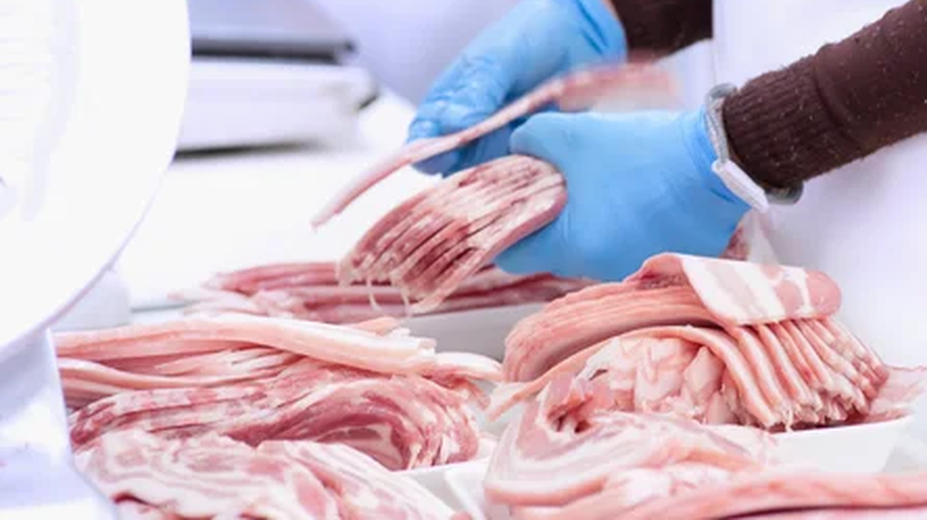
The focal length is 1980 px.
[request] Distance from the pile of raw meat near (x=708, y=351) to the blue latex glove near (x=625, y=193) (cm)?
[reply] 14.2 centimeters
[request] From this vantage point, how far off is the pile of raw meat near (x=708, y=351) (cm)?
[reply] 91.4 centimeters
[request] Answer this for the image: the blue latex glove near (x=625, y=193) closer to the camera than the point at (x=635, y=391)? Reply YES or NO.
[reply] NO
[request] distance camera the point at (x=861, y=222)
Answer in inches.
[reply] 40.0 inches
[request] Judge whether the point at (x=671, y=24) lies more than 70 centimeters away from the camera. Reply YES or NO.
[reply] YES
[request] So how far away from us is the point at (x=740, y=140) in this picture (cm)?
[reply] 100.5 centimeters
